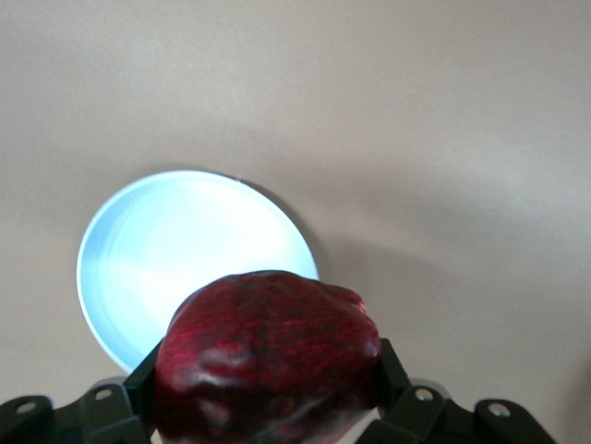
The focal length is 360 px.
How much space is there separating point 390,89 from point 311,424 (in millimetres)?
239

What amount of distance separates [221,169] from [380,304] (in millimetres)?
178

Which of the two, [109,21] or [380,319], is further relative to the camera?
[380,319]

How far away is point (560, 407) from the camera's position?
13.13 inches

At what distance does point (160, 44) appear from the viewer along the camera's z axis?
267 millimetres

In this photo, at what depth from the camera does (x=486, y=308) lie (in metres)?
0.31

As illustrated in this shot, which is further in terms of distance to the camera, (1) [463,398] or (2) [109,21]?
(1) [463,398]

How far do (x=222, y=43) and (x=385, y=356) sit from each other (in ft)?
0.80

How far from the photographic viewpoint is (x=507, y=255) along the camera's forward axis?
30.0 centimetres

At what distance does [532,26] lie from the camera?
0.844 ft

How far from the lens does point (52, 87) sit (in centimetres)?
27.7

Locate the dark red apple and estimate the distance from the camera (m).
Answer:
(267, 355), 0.110 m

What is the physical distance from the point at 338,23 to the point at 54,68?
0.22 metres

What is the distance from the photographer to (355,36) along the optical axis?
10.32 inches

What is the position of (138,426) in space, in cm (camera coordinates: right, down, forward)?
(-3.9, 4.9, 8.6)

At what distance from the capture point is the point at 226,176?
0.950 feet

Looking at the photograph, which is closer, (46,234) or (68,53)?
(68,53)

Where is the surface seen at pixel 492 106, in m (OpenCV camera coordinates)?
(0.148, -0.091, 0.271)
